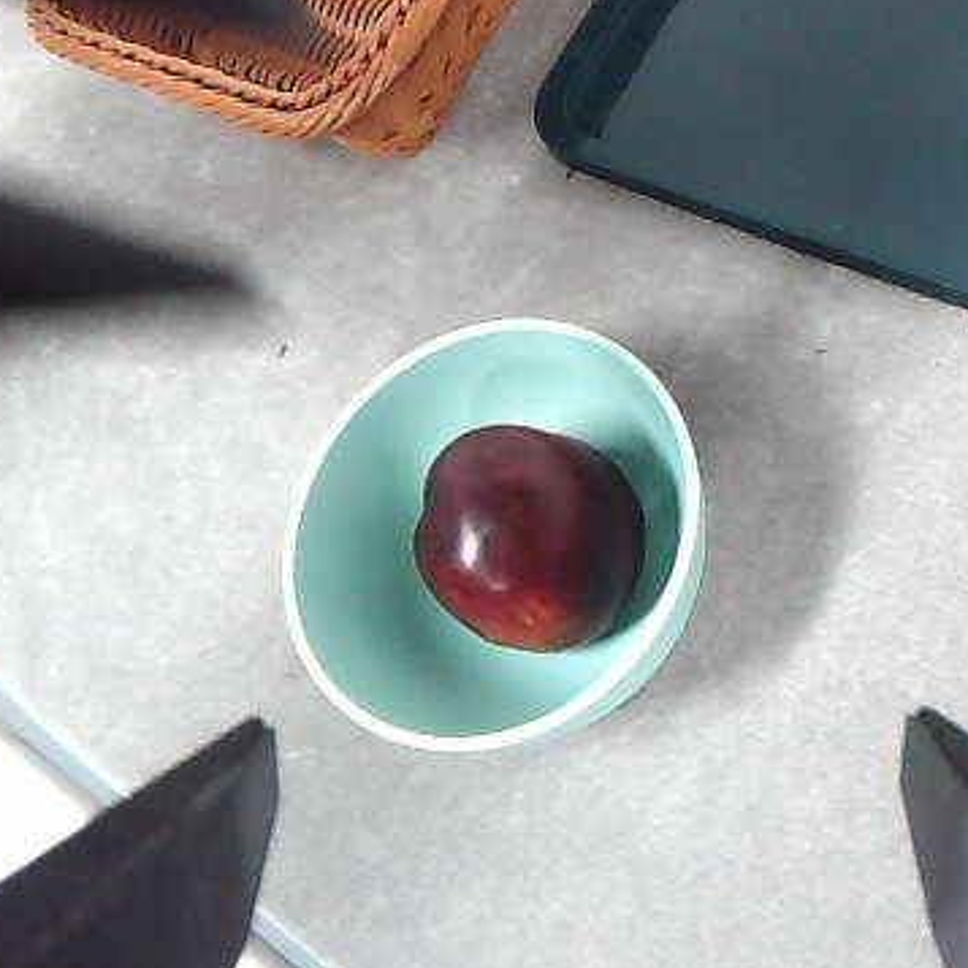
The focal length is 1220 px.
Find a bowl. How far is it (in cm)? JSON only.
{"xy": [353, 587], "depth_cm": 35.2}
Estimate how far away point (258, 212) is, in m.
0.479
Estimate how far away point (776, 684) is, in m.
0.333
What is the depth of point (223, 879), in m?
0.107
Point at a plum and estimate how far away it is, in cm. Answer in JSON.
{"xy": [527, 535], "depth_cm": 31.4}
